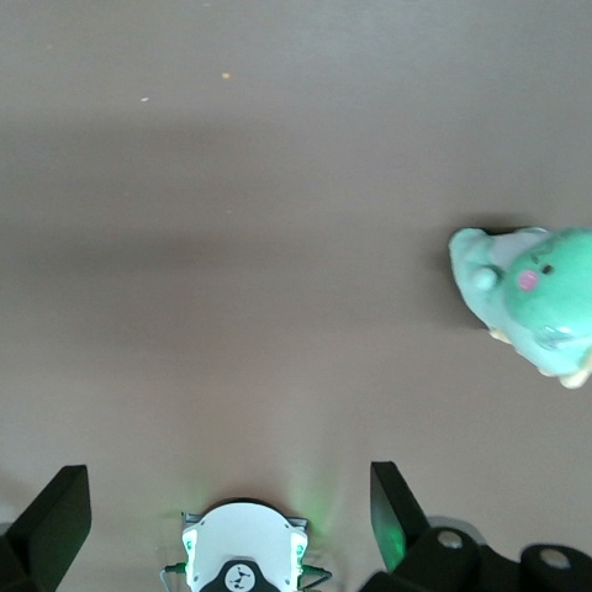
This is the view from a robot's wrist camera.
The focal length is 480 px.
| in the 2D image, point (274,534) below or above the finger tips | Below. |
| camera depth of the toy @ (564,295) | 14.4in. |
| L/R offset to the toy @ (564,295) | 9.7in to the right. |
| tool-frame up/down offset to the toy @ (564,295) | 1.5in up. |
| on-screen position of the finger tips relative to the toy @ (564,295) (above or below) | Below. |
